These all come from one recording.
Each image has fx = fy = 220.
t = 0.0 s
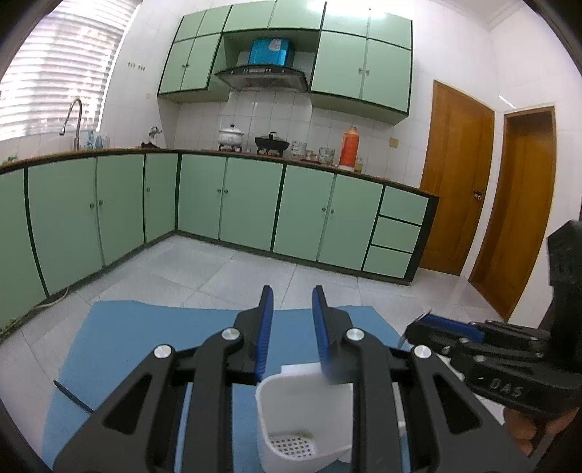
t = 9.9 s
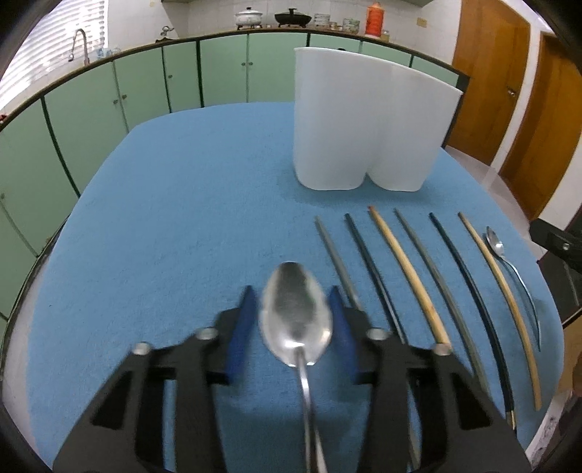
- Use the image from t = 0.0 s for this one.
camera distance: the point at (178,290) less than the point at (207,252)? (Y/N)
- Y.
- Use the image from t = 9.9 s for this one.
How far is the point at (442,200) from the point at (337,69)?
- About 0.17 m.
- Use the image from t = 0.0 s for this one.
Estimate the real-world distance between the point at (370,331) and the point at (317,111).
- About 2.01 m.
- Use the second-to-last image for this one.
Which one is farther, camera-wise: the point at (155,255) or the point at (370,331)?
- The point at (155,255).
